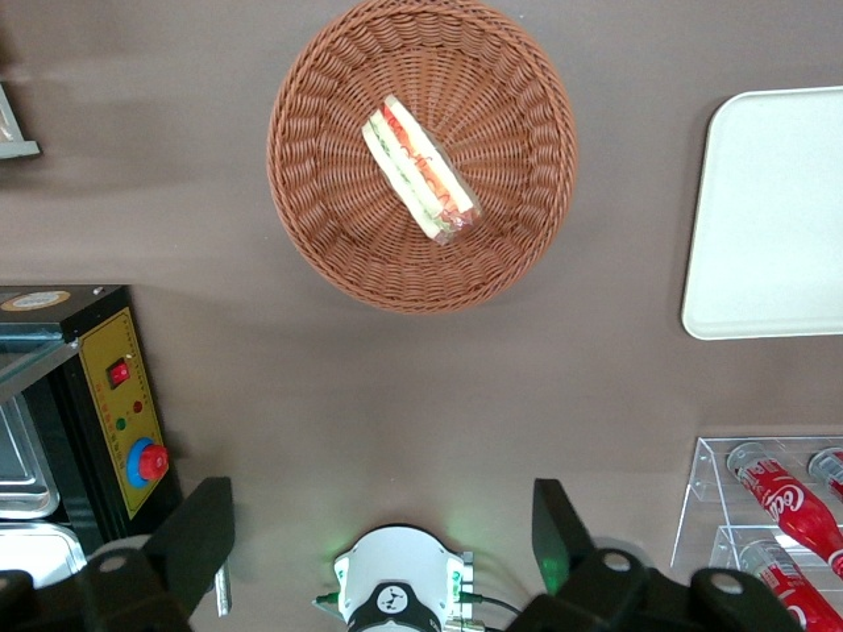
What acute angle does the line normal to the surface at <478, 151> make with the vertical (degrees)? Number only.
5
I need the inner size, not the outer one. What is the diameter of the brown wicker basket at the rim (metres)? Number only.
0.273
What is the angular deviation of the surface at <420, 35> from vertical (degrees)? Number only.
29
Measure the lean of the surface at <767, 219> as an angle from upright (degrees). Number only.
90
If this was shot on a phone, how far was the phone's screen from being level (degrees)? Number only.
22
